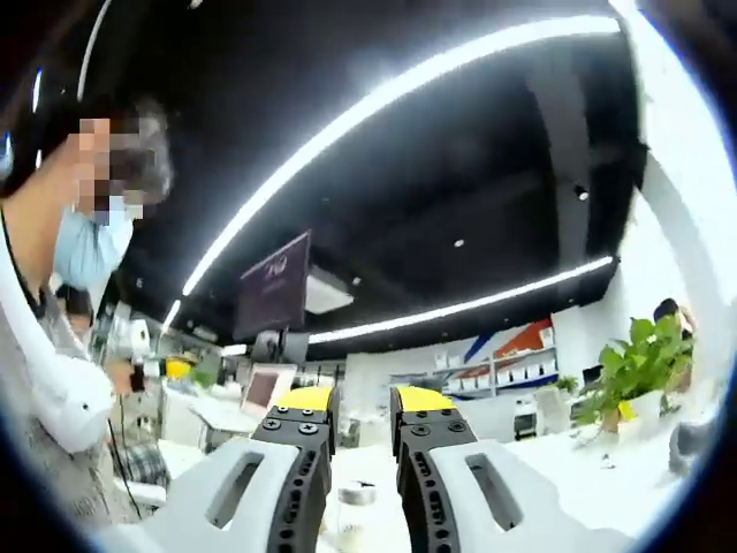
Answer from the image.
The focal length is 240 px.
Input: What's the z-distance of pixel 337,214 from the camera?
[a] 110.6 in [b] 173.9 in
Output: [a] 110.6 in
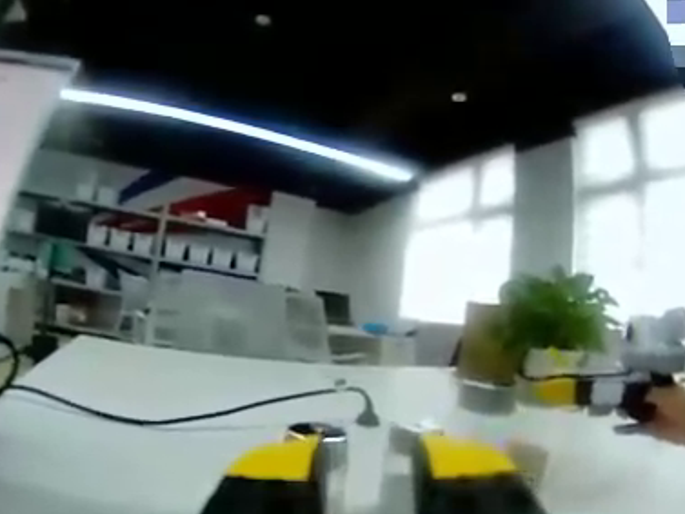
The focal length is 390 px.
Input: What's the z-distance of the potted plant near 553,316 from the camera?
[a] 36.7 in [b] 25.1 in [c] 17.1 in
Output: [a] 36.7 in
